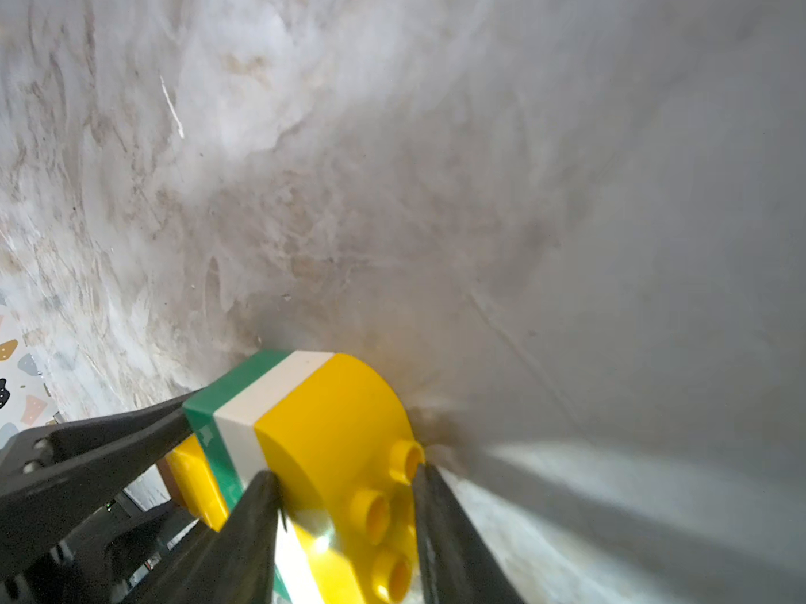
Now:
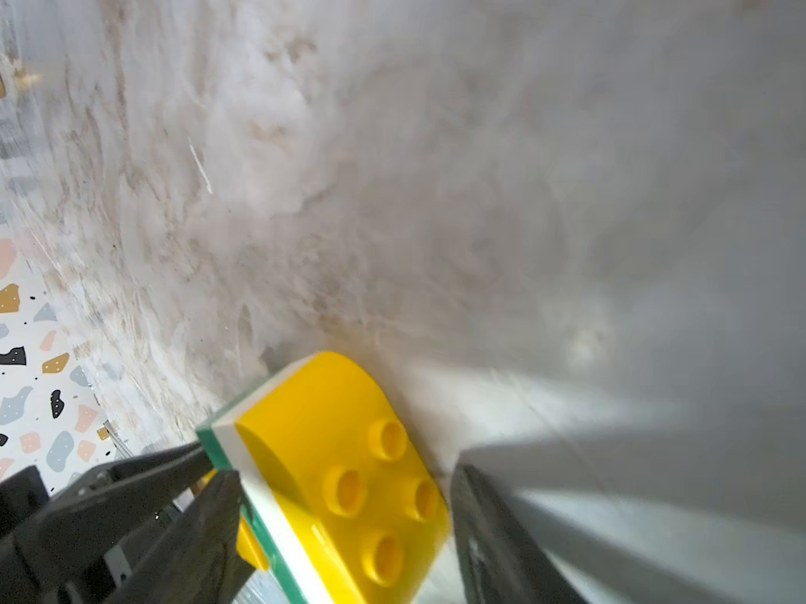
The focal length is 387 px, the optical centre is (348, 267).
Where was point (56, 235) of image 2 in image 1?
[9, 204]
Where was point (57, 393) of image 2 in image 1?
[3, 382]
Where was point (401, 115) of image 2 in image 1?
[379, 34]
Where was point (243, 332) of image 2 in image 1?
[211, 288]
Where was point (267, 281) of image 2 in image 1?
[238, 228]
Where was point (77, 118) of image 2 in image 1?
[40, 66]
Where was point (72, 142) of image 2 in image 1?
[33, 95]
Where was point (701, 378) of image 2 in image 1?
[646, 273]
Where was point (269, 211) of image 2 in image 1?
[243, 150]
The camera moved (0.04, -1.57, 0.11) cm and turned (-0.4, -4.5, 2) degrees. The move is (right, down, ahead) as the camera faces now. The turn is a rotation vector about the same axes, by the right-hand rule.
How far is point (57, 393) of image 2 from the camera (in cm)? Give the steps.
In image 1: (3, 382)
Lens distortion: small, but non-square pixels can throw off triangulation
Estimated depth ≈ 65.8 cm
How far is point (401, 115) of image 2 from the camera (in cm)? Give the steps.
In image 1: (379, 34)
Lens distortion: small, but non-square pixels can throw off triangulation
Estimated depth ≈ 7.0 cm
